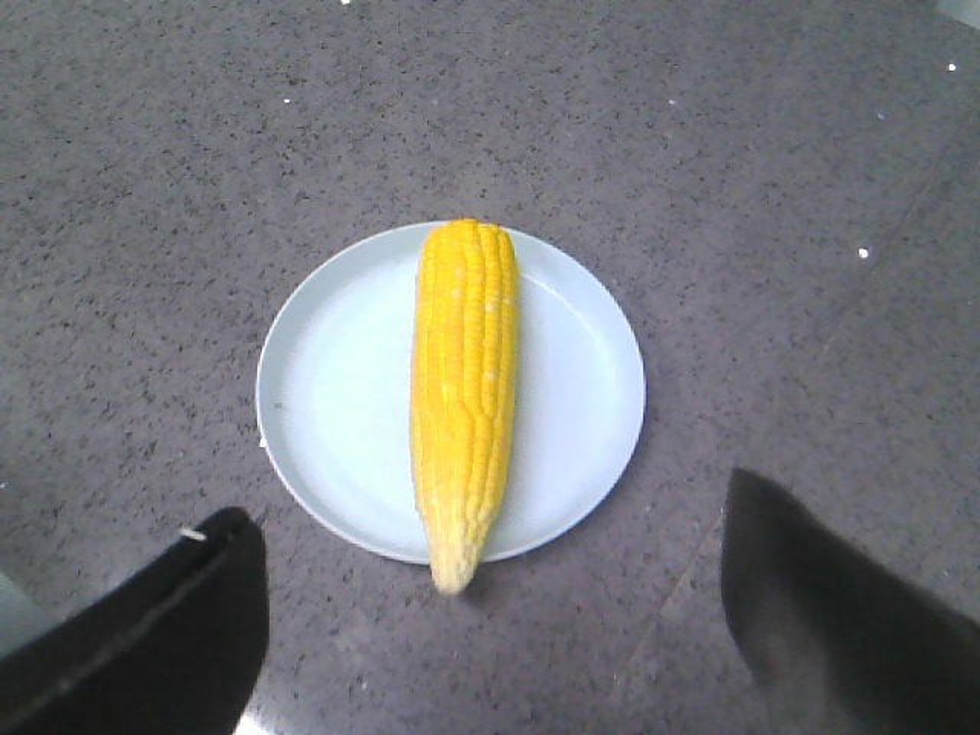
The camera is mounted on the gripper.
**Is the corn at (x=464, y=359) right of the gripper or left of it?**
left

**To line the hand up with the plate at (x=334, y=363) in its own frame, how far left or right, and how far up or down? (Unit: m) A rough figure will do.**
0.08 m to the left, 0.07 m down

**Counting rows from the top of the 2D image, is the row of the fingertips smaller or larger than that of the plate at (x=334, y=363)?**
larger

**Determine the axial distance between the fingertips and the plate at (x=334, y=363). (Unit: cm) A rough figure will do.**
25 cm

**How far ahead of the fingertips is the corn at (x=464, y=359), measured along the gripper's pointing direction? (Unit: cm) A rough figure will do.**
21 cm

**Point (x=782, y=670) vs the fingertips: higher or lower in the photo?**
lower

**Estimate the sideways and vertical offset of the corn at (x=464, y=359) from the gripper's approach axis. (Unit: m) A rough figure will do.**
0.01 m to the left, 0.05 m down

